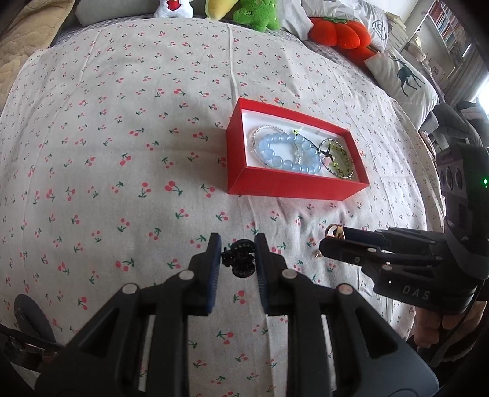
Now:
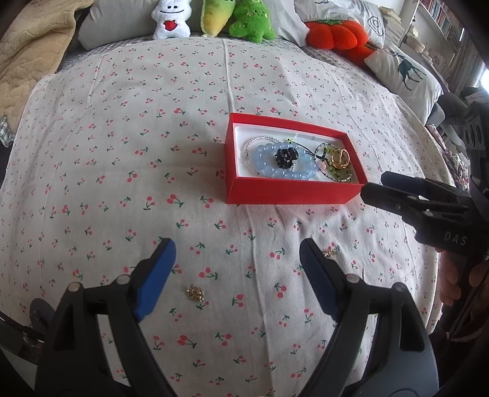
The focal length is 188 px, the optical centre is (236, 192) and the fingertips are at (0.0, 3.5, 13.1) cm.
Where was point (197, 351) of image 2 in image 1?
[198, 351]
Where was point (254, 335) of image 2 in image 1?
[256, 332]
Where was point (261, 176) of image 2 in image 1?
[268, 167]
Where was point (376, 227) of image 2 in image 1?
[371, 226]
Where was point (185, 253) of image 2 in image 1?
[184, 246]
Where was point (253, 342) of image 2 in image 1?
[255, 340]
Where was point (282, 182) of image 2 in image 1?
[289, 175]
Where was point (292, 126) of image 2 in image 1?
[298, 118]
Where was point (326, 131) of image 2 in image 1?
[330, 126]
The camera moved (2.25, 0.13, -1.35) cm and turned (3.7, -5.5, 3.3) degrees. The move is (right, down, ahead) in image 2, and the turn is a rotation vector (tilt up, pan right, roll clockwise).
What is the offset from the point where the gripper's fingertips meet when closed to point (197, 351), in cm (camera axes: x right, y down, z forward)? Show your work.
Match in image 1: (198, 351)
Lens distortion: too large to triangulate
Estimated depth: about 12.8 cm
Right of the camera: about -3.7 cm
Down from the camera: about 15.1 cm
From the fingertips = (right, down, depth) - fingertips = (-3.7, 15.1, 12.8) - (0.0, 3.5, 13.1) = (-3.7, 11.6, -0.3) cm
Between the fingers? no
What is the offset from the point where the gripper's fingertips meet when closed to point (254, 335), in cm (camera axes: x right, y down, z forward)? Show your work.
Match in image 1: (256, 332)
Lens distortion: too large to triangulate
Estimated depth: about 14.4 cm
Right of the camera: about 1.8 cm
Down from the camera: about 14.0 cm
From the fingertips = (right, down, depth) - fingertips = (1.8, 14.0, 14.4) - (0.0, 3.5, 13.1) = (1.8, 10.5, 1.3) cm
Between the fingers? no
